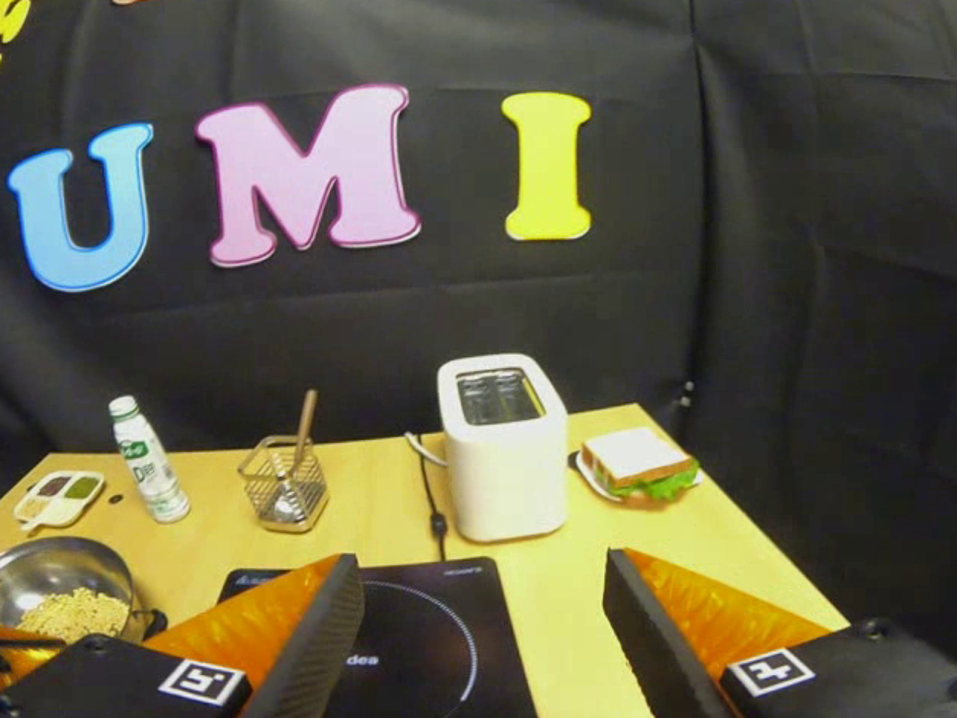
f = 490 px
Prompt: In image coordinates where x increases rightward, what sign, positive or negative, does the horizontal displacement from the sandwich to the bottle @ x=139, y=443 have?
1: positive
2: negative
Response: 2

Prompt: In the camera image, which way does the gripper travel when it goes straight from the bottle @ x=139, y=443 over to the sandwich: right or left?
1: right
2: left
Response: 1

